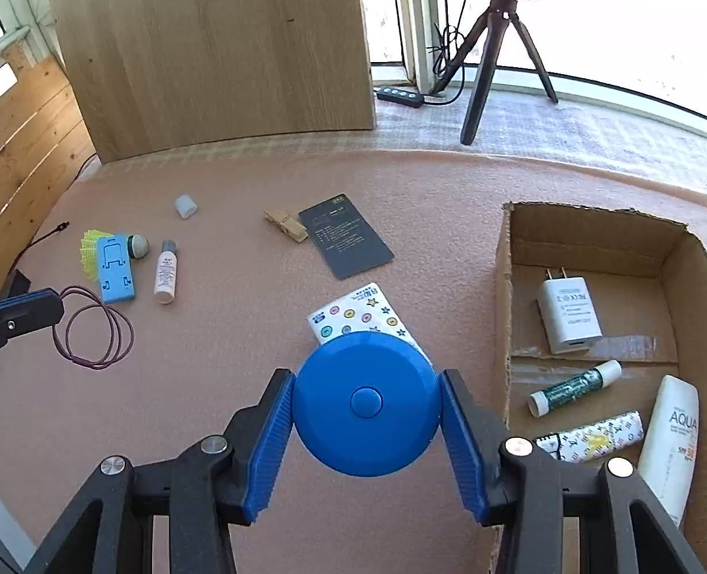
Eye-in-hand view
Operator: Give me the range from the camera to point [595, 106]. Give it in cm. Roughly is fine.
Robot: 39 cm
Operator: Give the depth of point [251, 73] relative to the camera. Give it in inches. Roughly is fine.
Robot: 15 in
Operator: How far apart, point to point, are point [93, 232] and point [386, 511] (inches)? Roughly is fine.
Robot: 16 in
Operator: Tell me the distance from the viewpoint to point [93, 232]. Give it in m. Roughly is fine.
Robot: 0.33 m
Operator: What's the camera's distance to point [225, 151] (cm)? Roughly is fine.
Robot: 45 cm
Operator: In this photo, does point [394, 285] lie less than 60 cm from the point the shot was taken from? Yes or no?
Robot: Yes
